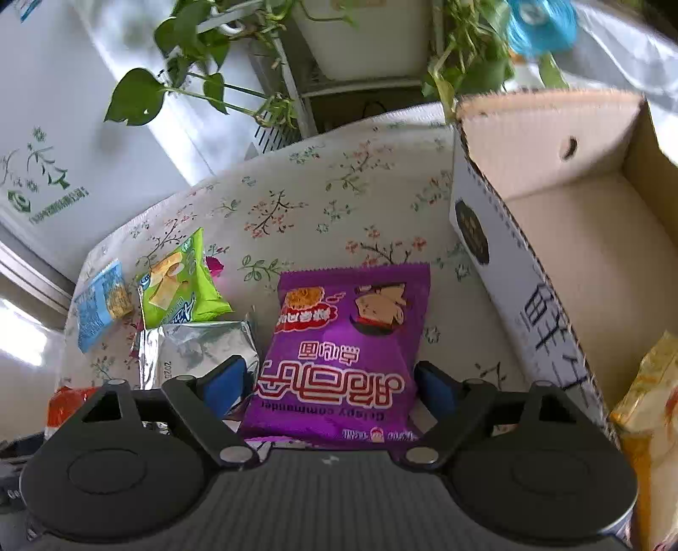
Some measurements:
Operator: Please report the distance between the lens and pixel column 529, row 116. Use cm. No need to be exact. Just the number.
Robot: 12
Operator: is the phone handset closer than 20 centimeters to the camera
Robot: No phone handset visible.
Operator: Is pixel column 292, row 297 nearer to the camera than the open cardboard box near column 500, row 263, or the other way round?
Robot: open cardboard box near column 500, row 263
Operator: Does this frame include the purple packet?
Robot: Yes.
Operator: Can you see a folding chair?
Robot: No.
